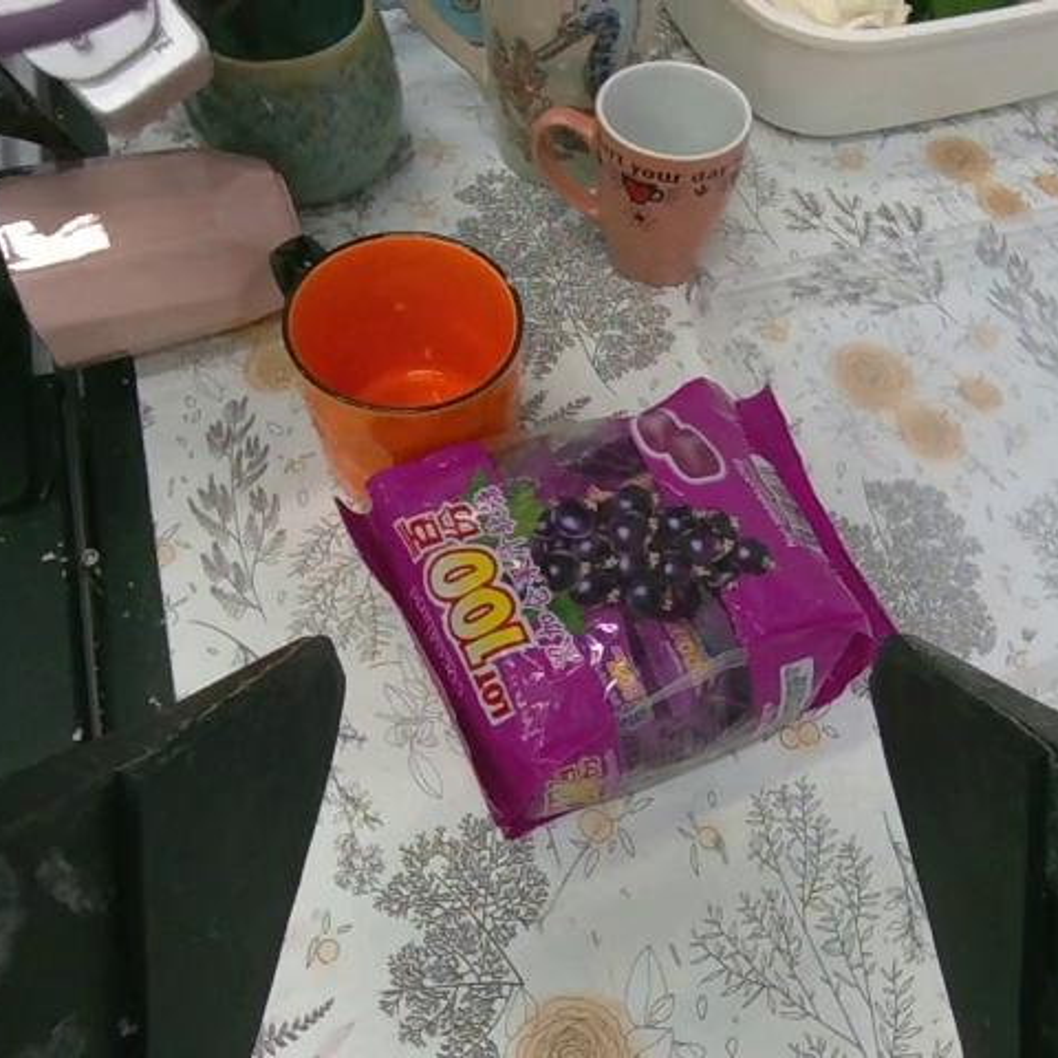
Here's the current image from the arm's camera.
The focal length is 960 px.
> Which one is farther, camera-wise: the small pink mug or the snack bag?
The small pink mug is deeper.
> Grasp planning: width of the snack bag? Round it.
Around 0.16 metres, I'd say.
